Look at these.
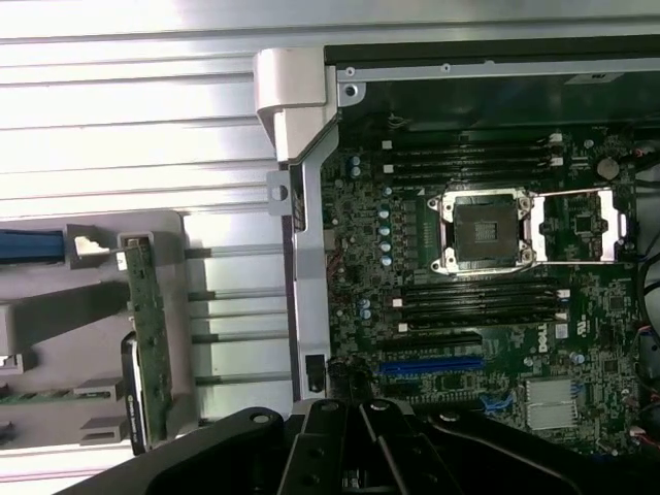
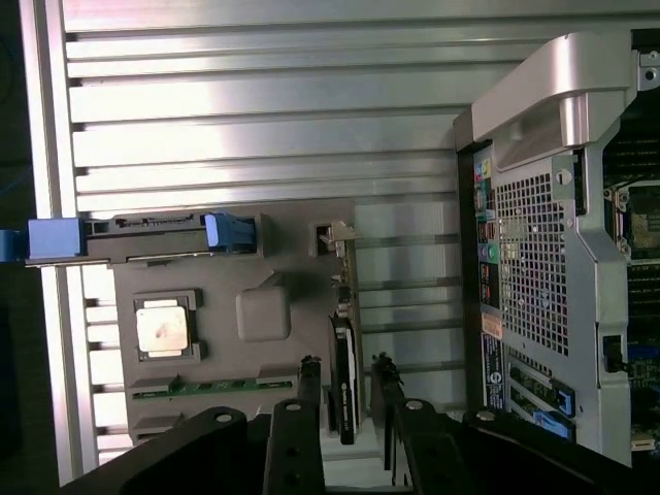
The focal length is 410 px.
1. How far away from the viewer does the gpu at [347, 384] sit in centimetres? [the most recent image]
Maybe 29.5 centimeters.
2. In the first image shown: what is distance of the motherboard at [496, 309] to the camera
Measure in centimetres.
36.1 centimeters or so.
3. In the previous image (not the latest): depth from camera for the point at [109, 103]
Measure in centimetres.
Depth: 36.6 centimeters.
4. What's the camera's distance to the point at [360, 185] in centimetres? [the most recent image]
Roughly 37.2 centimeters.
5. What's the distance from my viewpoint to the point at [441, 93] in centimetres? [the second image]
Its depth is about 36.9 centimeters.
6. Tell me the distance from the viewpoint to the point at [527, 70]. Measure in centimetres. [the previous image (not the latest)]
It's roughly 20.9 centimeters from the lens.
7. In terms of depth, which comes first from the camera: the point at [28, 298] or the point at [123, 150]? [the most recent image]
The point at [123, 150] is nearer.
